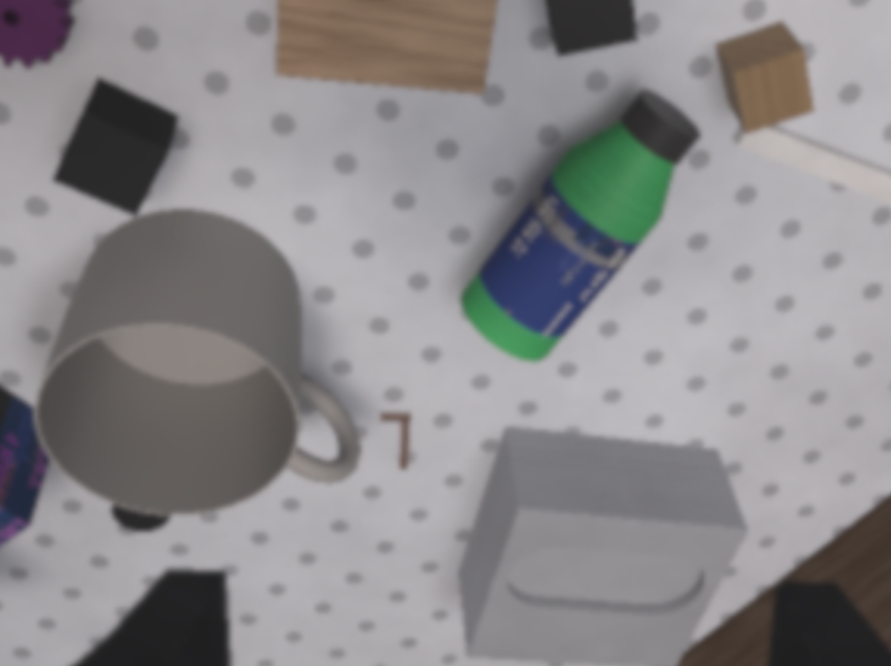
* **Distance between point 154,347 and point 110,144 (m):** 0.120
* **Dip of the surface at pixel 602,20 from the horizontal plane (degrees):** 0
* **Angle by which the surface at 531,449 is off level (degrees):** 90
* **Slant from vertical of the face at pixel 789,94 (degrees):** 90
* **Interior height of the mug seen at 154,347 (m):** 0.080
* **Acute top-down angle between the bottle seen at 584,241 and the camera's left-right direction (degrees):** 58
